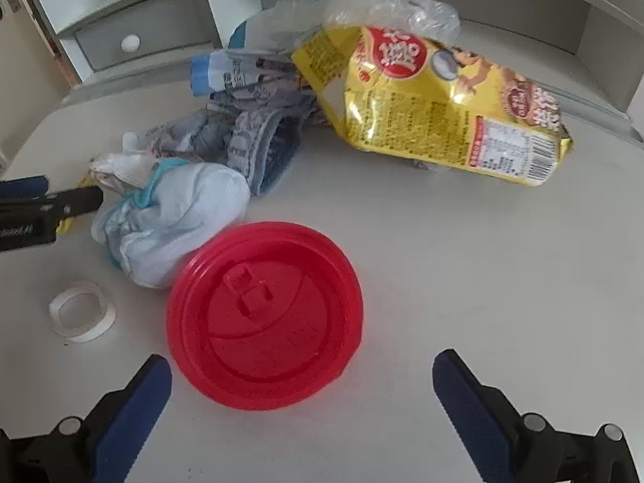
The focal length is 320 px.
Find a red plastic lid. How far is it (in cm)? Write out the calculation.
Location: (265, 312)
Endpoints: (165, 316), (363, 316)
Size in the image = 363 − 165 = 198 px
Real size ≈ 8.7 cm
Depth = focal length × real size ÷ size in the image = 320 × 8.7 ÷ 198 = 14.1 cm
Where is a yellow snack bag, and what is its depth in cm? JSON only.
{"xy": [434, 107], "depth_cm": 12.9}
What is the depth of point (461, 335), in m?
0.13
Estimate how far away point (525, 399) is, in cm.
11.4
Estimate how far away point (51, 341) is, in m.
0.16
